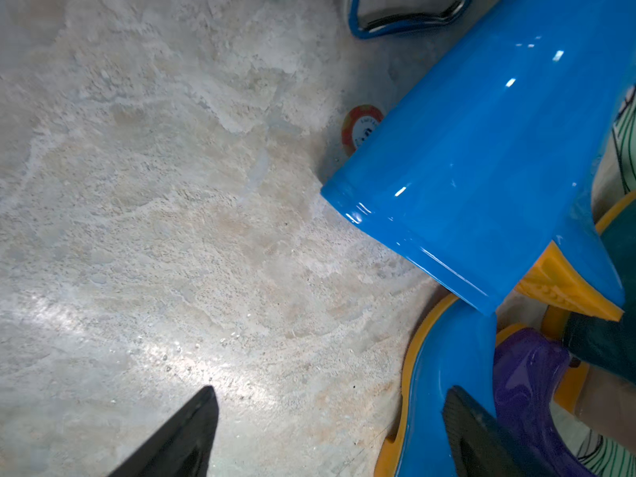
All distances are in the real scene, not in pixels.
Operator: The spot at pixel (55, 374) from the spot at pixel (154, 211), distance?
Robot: 104 mm
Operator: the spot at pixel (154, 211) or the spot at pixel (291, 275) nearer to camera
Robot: The spot at pixel (154, 211)
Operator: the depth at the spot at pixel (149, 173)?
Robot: 156 mm
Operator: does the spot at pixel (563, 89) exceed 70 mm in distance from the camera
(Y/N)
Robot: Y
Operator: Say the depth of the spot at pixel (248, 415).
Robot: 213 mm
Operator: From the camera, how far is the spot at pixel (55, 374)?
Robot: 159 mm
